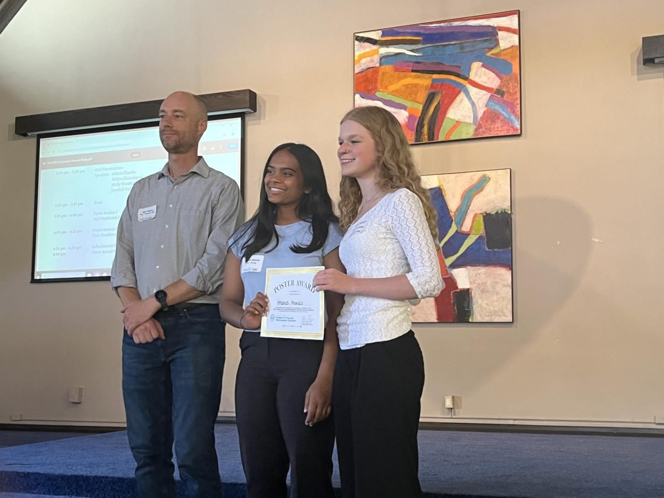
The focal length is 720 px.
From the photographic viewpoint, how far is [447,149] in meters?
4.68

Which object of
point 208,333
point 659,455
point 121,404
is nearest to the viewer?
point 208,333

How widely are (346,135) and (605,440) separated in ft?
9.24

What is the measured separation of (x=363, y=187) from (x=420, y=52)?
3059 millimetres

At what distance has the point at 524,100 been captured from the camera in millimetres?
4527

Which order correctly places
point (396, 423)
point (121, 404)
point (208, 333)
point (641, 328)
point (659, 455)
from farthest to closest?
point (121, 404) → point (641, 328) → point (659, 455) → point (208, 333) → point (396, 423)

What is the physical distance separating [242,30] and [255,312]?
3784 millimetres

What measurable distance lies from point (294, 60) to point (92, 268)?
7.09 ft

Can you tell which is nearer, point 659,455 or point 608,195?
point 659,455

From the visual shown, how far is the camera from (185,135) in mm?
2326

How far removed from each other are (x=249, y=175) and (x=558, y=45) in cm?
222

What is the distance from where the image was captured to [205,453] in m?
2.12

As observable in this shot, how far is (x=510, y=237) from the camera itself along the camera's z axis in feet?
14.7

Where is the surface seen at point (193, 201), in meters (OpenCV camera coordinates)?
(-0.44, -0.15, 2.30)

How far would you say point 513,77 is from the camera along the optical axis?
4.52m

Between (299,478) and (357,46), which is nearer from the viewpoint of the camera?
(299,478)

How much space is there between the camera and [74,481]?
3.08 metres

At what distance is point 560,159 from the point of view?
4438 mm

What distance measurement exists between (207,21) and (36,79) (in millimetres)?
1538

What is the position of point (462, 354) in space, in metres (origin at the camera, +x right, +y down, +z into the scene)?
(0.83, 0.67, 4.55)

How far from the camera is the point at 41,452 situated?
376 centimetres

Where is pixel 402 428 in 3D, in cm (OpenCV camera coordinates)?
(17, 43, 172)

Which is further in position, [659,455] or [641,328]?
[641,328]
